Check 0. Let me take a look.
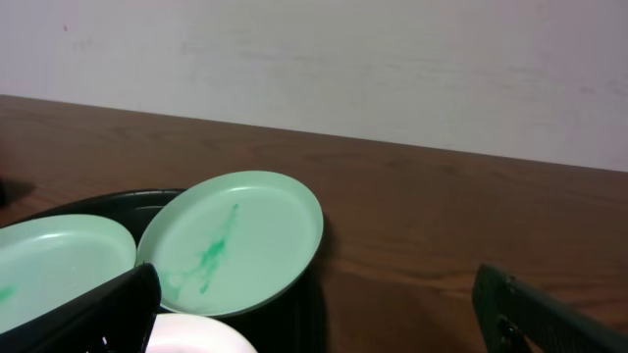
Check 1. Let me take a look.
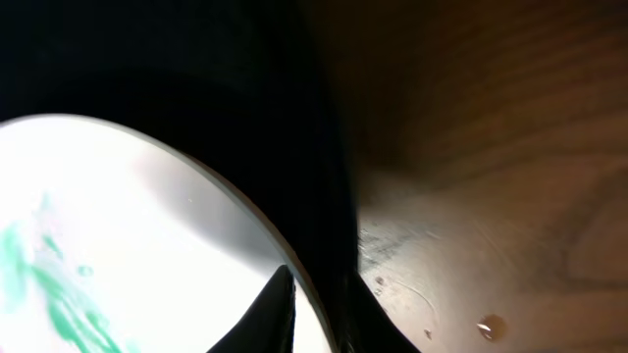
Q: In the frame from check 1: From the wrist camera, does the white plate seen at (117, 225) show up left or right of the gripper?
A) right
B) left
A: B
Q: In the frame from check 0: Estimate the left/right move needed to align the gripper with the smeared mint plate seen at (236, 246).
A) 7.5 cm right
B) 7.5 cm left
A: B
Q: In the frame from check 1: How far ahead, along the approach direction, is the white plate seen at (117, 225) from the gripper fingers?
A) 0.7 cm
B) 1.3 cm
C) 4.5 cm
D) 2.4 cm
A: C
